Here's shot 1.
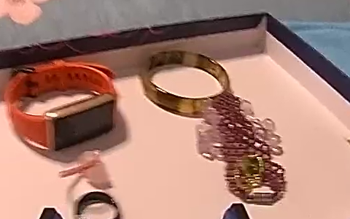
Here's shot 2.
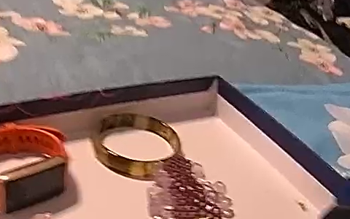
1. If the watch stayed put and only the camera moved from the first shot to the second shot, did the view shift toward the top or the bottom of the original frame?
the top
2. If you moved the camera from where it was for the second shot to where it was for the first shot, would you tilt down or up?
down
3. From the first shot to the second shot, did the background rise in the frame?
no
